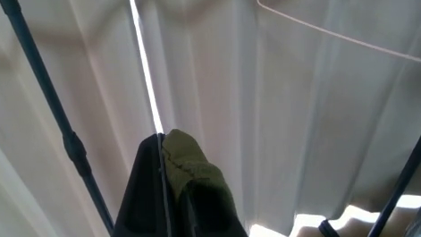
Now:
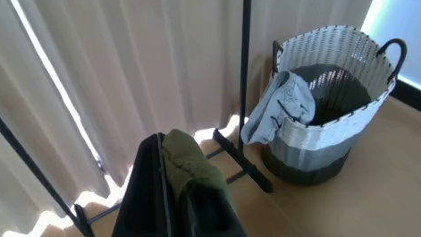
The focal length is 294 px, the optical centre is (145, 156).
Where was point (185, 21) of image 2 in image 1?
[331, 99]
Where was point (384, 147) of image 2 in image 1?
out of view
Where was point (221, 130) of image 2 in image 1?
[332, 221]
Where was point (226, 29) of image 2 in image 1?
[381, 114]
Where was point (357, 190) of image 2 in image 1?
out of view
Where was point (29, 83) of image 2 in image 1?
[133, 139]
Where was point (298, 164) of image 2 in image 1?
out of view
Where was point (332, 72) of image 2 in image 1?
out of view
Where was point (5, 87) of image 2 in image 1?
[107, 138]
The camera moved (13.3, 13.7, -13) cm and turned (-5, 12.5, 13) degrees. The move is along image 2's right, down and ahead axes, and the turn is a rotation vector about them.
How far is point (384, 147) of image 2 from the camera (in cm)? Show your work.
In image 1: out of view, so can't triangulate
Depth ≈ 122.8 cm
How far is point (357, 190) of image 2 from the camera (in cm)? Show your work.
In image 1: out of view, so can't triangulate
Depth ≈ 114.0 cm
